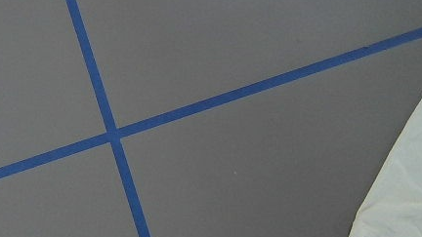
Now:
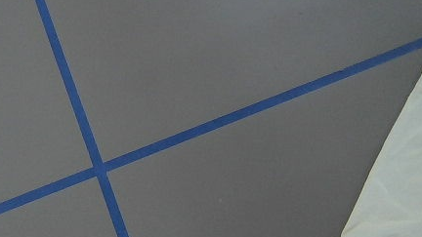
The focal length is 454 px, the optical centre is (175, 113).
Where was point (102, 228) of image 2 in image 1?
[113, 195]
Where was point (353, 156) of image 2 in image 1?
[373, 135]
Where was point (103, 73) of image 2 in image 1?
[120, 37]
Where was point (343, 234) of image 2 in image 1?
[358, 213]
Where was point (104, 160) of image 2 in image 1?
[118, 126]
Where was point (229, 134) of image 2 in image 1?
[247, 106]
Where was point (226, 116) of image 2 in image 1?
[245, 88]
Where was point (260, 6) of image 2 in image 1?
out of view
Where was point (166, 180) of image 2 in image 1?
[181, 150]
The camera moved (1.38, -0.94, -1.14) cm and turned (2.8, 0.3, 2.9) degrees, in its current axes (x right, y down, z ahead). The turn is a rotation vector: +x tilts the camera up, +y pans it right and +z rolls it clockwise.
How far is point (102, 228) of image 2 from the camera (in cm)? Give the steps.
In image 1: (113, 195)
Lens distortion: small
Corrected for the turn = (113, 195) rotated by (-2.8, -0.3, -2.9) degrees = (115, 221)
Parallax in x = 115 - 102 = 13 px
Pixels from centre = 115 - 175 = -60 px
Depth = (focal length * move right - pixels from centre * move ahead) / parallax = (454 * 1.38 - (-60) * (-1.14)) / 13 = (626.52 - 68.4) / 13 = 558.12 / 13 = 42.9 cm
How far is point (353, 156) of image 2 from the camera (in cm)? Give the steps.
In image 1: (373, 135)
Lens distortion: small
Corrected for the turn = (373, 135) rotated by (-2.8, -0.3, -2.9) degrees = (372, 147)
Parallax in x = 372 - 353 = 19 px
Pixels from centre = 372 - 175 = 197 px
Depth = (focal length * move right - pixels from centre * move ahead) / parallax = (454 * 1.38 - 197 * (-1.14)) / 19 = (626.52 - (-224.58)) / 19 = 851.1 / 19 = 44.8 cm
